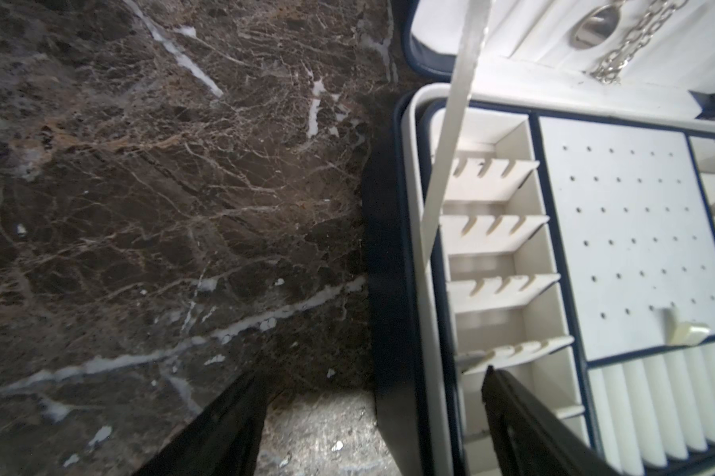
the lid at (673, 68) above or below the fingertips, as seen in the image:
above
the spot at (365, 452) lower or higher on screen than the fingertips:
lower
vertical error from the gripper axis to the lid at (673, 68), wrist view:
up: 10 centimetres
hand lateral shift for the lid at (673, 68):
right: 17 centimetres
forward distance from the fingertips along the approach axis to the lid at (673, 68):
11 centimetres
